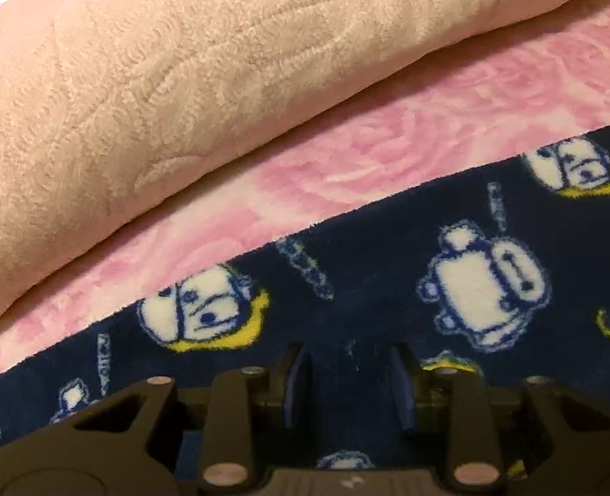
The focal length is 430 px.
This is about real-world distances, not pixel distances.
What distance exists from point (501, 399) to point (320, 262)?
114 mm

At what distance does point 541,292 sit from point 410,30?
0.567ft

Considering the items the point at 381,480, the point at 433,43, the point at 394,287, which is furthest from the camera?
the point at 433,43

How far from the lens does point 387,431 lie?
140mm

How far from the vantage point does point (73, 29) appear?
0.223 metres

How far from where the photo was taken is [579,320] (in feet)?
0.469

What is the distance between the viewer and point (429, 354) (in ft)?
0.507

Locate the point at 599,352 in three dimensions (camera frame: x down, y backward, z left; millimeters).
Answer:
(40, -132, -111)

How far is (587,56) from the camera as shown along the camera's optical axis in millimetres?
257

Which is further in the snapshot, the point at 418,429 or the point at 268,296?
the point at 268,296

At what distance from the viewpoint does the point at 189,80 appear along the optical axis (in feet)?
0.686

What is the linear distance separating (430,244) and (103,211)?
0.174 metres

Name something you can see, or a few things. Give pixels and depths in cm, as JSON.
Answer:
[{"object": "navy fleece garment", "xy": [474, 250], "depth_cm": 17.4}, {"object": "pink rose-patterned blanket", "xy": [418, 135], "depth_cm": 23.8}]

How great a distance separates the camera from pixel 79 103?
200mm

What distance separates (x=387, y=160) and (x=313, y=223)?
55mm

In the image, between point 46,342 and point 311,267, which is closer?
point 311,267

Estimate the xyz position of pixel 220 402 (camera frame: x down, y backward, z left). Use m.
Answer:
(0.033, -0.088, 0.019)

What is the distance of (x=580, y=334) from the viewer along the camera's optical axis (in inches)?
5.49
